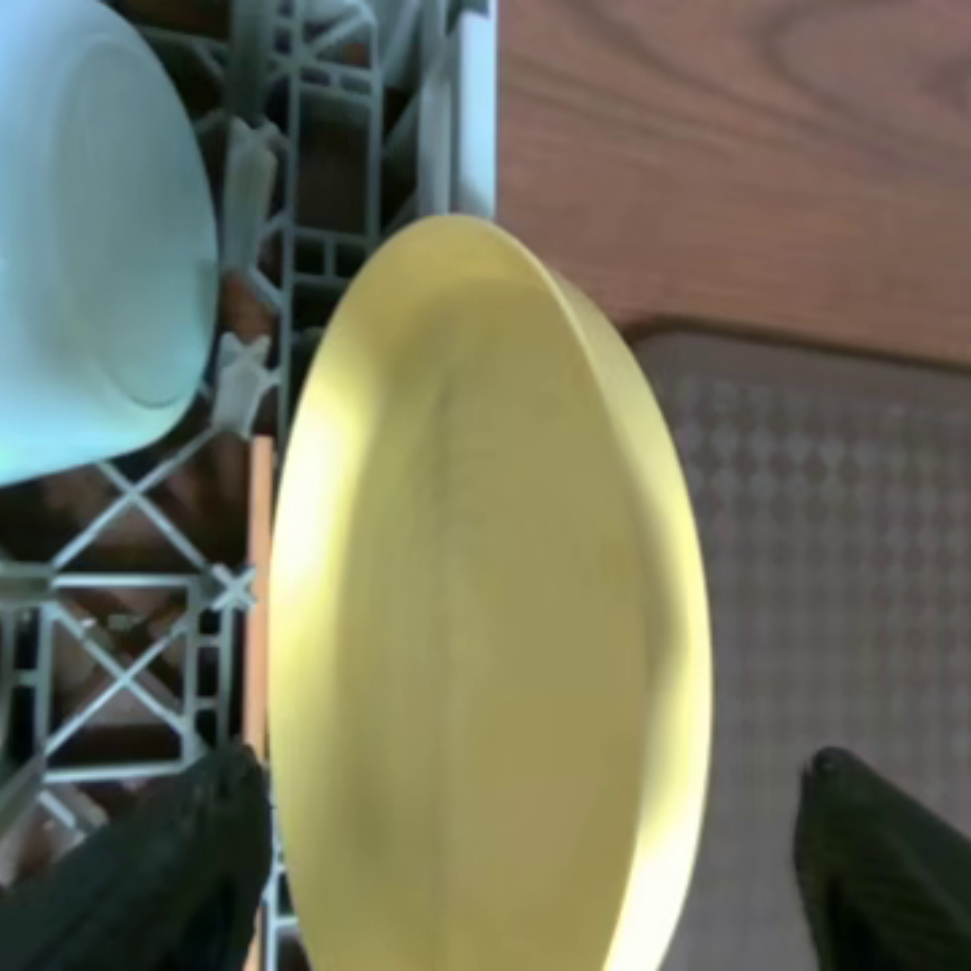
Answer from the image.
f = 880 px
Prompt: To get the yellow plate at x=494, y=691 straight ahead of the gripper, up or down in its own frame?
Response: down

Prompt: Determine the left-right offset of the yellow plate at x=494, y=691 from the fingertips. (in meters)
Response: 0.006 meters left

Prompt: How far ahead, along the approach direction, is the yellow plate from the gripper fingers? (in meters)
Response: 0.084 meters

